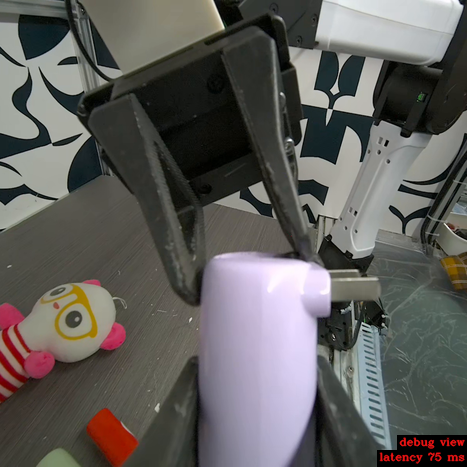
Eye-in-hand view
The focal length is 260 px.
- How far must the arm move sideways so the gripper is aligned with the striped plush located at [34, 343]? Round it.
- The left/right displacement of the striped plush located at [34, 343] relative to the tool tip is 29 centimeters to the left.
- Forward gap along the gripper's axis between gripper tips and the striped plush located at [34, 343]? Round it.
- Along where the gripper points, the separation between its tips and the striped plush located at [34, 343] is 18 centimeters.
